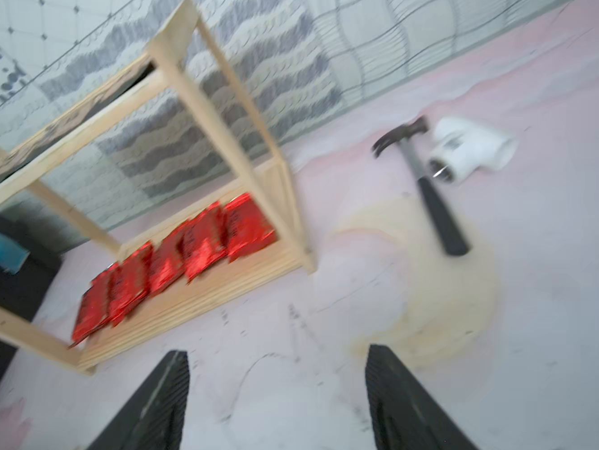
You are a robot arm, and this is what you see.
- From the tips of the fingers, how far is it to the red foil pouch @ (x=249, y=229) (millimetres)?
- Approximately 232 millimetres.
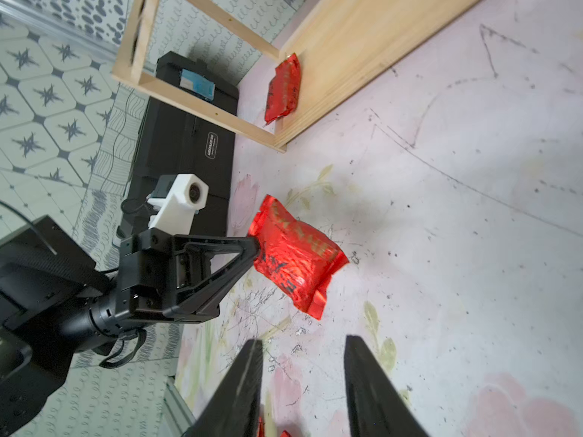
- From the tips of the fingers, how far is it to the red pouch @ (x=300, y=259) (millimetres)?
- Approximately 99 millimetres.
